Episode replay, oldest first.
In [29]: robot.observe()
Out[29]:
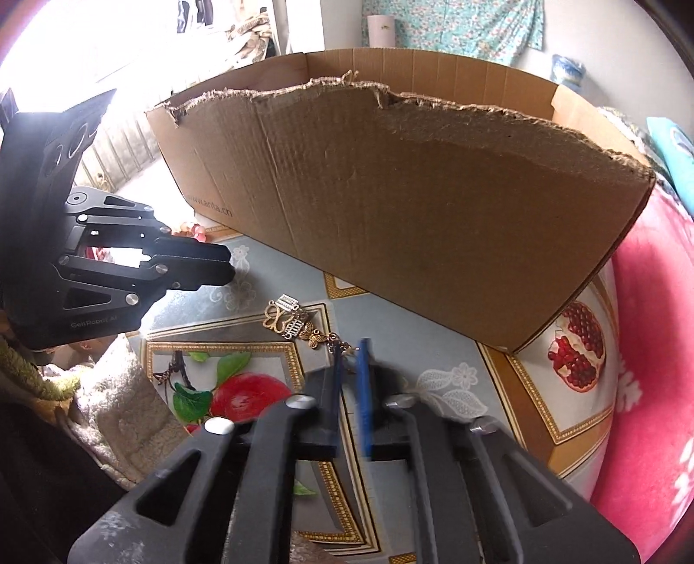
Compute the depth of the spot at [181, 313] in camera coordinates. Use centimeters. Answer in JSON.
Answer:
{"result_cm": 15}
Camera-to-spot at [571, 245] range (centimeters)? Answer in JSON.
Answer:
{"result_cm": 6}
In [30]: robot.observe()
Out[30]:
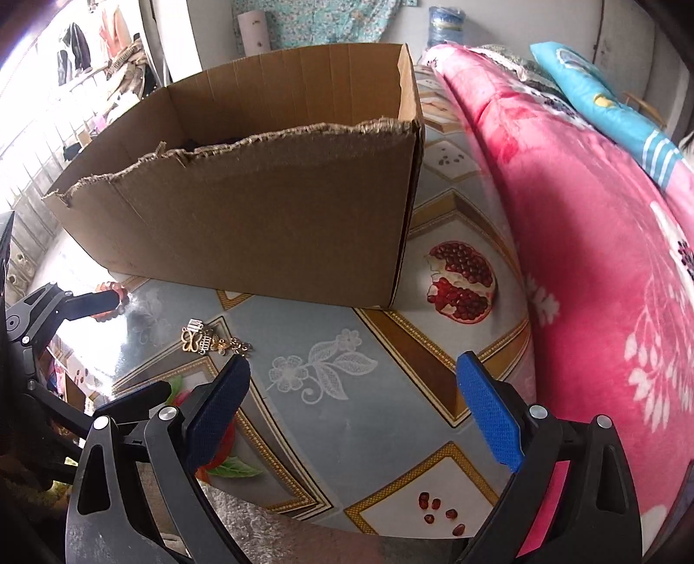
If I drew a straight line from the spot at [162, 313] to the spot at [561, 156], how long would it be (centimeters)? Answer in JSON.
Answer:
{"result_cm": 41}
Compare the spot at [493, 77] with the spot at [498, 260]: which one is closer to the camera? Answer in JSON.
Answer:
{"result": "spot at [498, 260]"}
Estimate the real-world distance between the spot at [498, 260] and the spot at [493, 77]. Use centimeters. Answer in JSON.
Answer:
{"result_cm": 46}
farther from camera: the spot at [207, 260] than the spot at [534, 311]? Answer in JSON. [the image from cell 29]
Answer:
{"result": true}
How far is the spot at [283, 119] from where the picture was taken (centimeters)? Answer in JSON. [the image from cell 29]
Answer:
{"result_cm": 8}
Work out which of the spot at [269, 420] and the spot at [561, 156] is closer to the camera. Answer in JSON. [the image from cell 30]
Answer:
{"result": "spot at [269, 420]"}
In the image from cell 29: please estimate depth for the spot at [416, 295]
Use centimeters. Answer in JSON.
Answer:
{"result_cm": 13}
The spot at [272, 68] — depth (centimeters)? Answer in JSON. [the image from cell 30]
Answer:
{"result_cm": 20}
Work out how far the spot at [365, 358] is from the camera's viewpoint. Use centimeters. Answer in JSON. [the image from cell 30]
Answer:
{"result_cm": 14}
